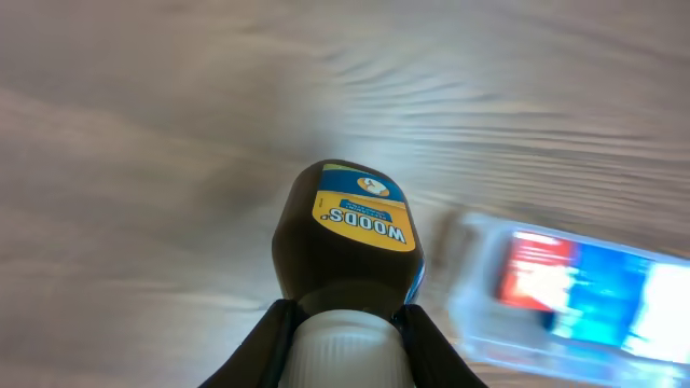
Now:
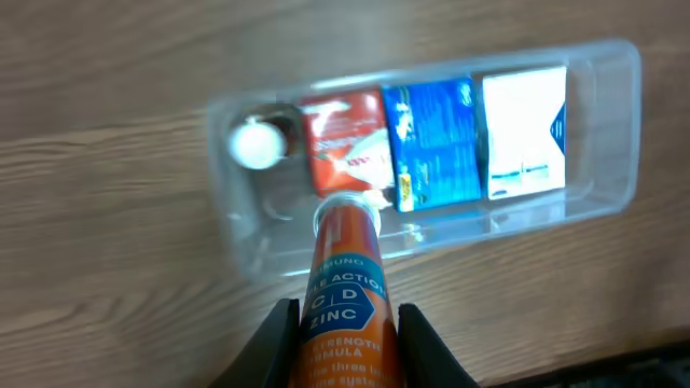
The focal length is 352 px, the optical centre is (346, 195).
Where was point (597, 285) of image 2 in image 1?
out of view
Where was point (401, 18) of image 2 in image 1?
[597, 187]
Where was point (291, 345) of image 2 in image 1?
on the gripper
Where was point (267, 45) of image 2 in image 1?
[499, 169]
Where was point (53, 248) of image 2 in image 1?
[267, 254]
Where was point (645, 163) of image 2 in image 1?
out of view
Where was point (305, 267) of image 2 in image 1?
hidden
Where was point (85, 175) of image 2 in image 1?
hidden
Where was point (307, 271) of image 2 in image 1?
hidden
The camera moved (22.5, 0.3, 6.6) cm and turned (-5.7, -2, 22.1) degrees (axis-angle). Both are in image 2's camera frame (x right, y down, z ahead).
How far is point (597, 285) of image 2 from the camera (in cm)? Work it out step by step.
Match in image 1: out of view, so can't triangulate
Estimated depth: about 41.5 cm
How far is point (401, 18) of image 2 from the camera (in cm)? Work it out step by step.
Match in image 1: (597, 187)
Lens distortion: small
Corrected for the turn = (597, 187) rotated by (5.7, 2, -22.1) degrees = (592, 51)
Disparity in x = 592 - 401 = 191 px
Pixels from centre = 592 - 346 = 246 px
Depth = (focal length * move right - pixels from centre * move ahead) / disparity = (352 * 22.5 - 246 * 6.6) / 191 = (7920 - 1623.6) / 191 = 6296.4 / 191 = 33.0 cm
